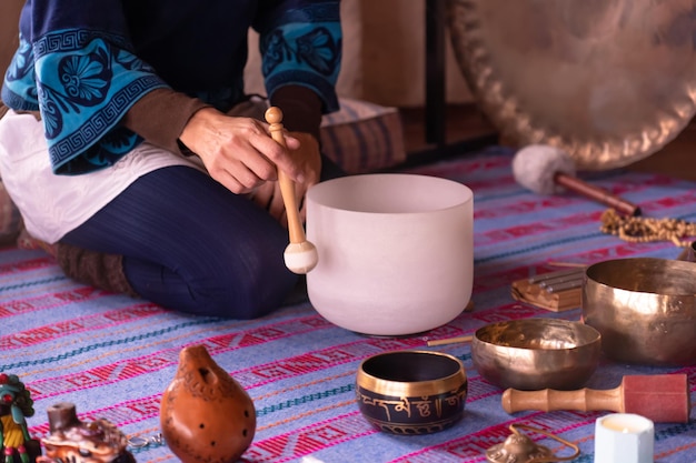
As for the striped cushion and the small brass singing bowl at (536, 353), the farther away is the striped cushion.
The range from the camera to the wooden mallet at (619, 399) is 1.92 meters.
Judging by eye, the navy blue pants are 2.32 meters from the camera.
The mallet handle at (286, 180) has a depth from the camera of 2.10 meters.
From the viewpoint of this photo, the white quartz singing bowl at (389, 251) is 2.13 meters away.
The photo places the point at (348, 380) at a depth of 2.10 meters.
